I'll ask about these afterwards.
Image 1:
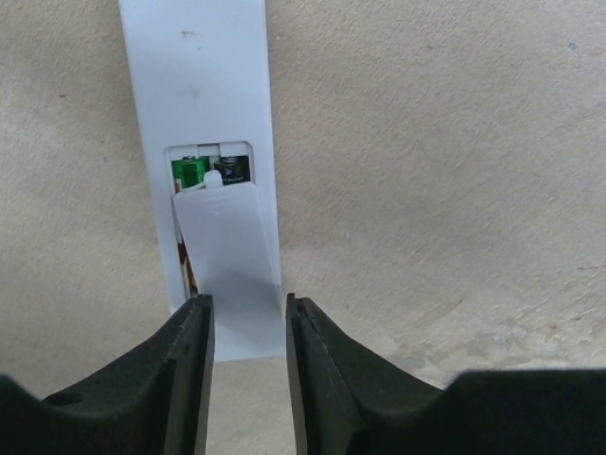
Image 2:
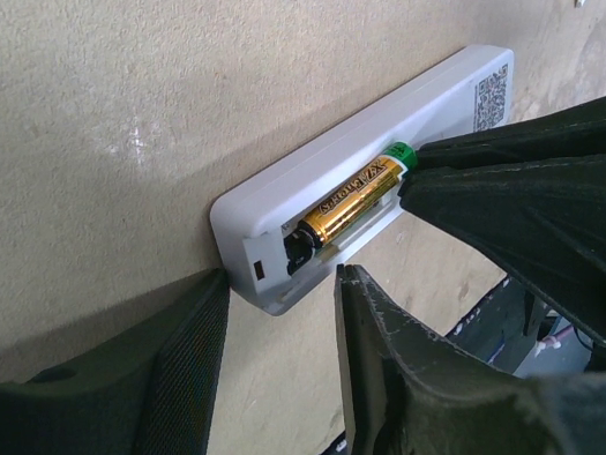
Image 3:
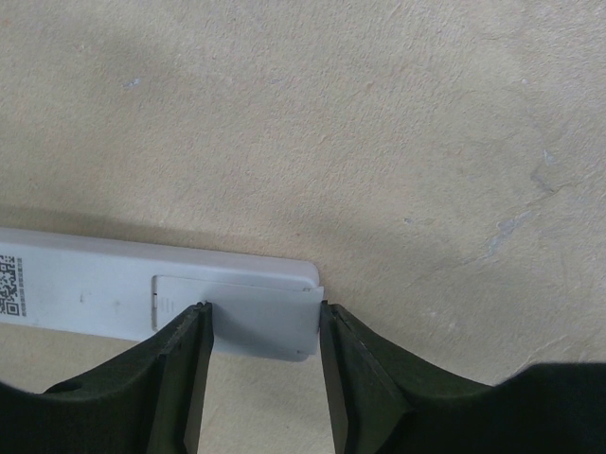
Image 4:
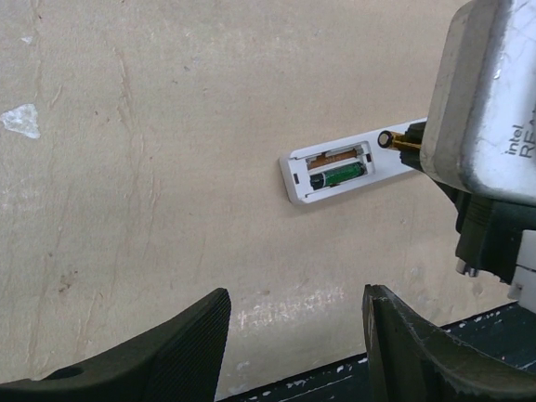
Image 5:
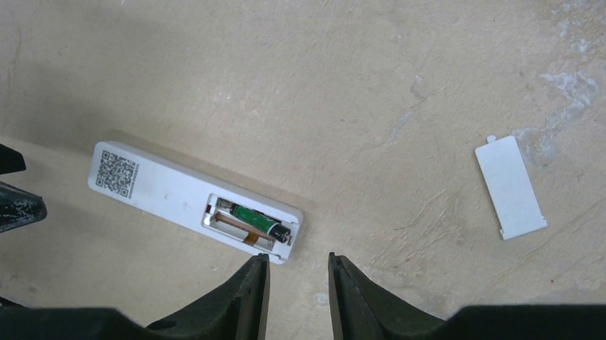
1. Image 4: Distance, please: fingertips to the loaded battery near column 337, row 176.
13.6 centimeters
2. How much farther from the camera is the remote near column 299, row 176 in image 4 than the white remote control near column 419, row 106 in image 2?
8.7 centimeters
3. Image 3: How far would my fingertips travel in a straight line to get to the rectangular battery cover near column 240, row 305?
0.9 centimeters
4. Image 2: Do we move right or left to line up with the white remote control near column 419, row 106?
right
